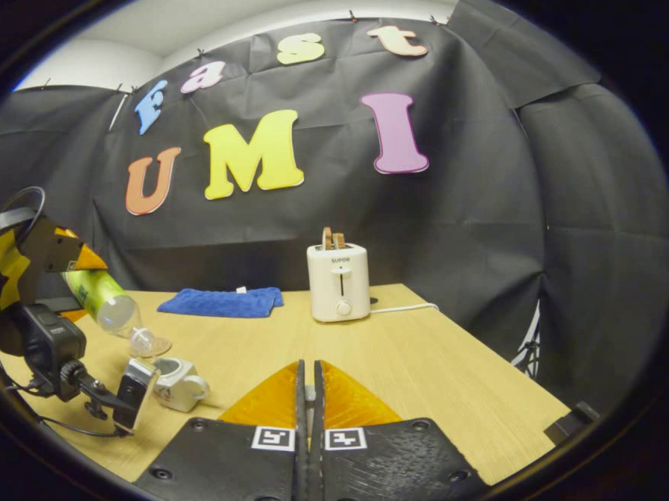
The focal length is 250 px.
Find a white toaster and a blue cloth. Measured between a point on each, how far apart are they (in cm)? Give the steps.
White toaster: at (339, 264), depth ~ 49.4 cm
Blue cloth: at (194, 302), depth ~ 67.7 cm
Gap across the image ~ 41.3 cm
Depth gap = 67.7 - 49.4 = 18.3 cm
Straight-line distance = sqrt(gap across the image**2 + depth gap**2) = sqrt(41.3**2 + 18.3**2) = 45.2 cm
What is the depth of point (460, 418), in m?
0.178
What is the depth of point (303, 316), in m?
0.581
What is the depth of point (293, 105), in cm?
66.9
